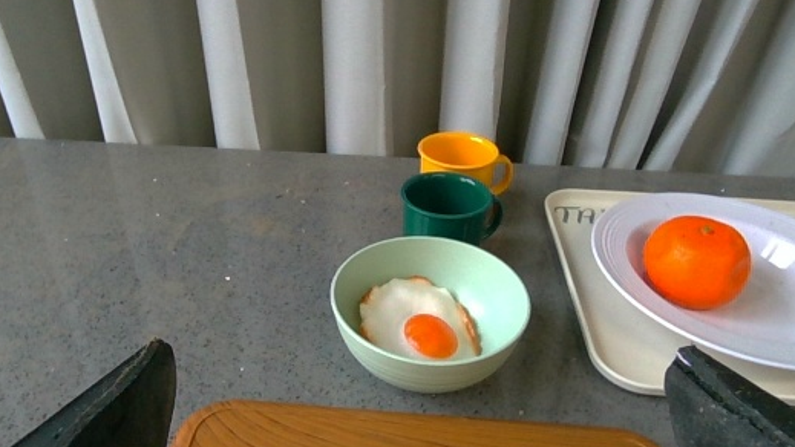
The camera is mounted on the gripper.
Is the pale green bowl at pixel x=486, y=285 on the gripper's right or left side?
Right.
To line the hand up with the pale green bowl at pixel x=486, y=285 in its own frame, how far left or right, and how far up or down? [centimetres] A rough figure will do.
8 centimetres right, 18 centimetres down.
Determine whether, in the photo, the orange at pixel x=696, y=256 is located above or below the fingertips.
Above.
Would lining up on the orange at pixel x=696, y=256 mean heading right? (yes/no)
Yes.
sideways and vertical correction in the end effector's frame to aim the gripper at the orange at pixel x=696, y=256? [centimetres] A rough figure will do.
24 centimetres right, 17 centimetres down.
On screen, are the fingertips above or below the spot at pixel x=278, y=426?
Above.
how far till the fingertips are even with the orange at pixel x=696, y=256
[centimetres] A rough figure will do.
30 centimetres.
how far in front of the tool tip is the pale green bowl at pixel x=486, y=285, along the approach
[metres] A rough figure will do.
0.28 metres.
